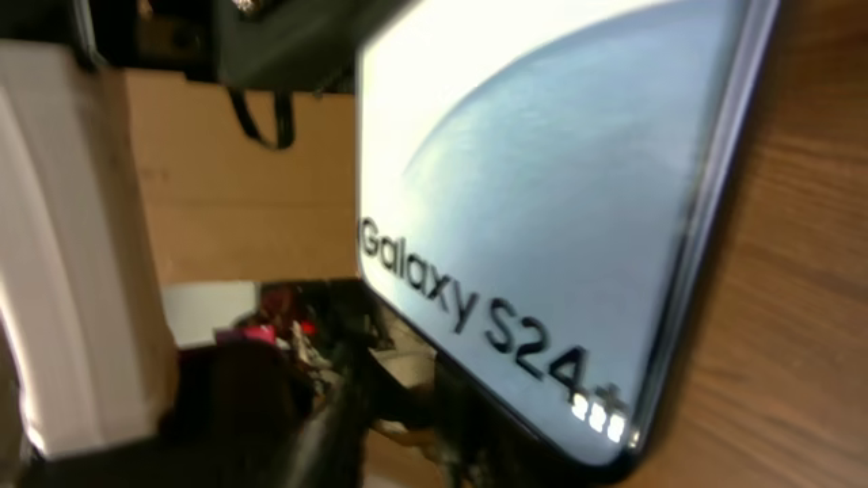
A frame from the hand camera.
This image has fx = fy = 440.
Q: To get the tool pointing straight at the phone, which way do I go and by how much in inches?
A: right 0.6 / up 1.5
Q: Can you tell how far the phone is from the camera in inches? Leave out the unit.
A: 2.4
